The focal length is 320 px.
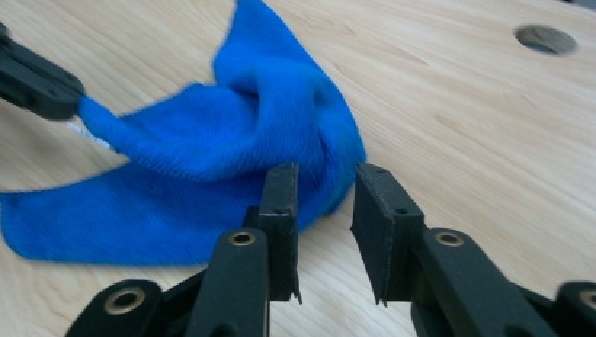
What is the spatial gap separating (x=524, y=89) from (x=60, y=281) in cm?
32.3

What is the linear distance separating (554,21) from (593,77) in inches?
3.52

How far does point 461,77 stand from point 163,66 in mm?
243

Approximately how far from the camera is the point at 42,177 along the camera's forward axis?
0.634 feet

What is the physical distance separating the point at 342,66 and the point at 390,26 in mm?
80

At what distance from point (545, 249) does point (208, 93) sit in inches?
8.02

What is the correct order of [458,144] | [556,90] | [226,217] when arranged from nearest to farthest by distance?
[226,217] < [458,144] < [556,90]

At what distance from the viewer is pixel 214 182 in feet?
0.590

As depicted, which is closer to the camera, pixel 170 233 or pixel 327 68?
pixel 170 233

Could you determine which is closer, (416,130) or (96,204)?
(96,204)

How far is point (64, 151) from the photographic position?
0.676 feet

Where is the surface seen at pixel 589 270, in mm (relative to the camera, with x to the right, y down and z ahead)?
(143, 50, 154)

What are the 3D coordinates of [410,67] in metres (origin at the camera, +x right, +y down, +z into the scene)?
(0.092, -0.083, 0.257)

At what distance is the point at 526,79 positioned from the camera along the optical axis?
0.246 meters

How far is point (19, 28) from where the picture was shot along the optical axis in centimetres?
30.6

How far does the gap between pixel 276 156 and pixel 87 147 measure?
147mm

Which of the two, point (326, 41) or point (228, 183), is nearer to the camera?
point (228, 183)

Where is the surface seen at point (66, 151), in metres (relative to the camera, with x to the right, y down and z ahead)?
(-0.152, -0.011, 0.206)

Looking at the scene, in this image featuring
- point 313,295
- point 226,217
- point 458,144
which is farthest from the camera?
point 458,144

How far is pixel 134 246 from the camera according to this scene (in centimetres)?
16.1

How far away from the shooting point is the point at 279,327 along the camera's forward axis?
14.1cm

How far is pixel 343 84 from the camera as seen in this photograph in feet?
0.801

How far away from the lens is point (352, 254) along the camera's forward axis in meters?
0.161
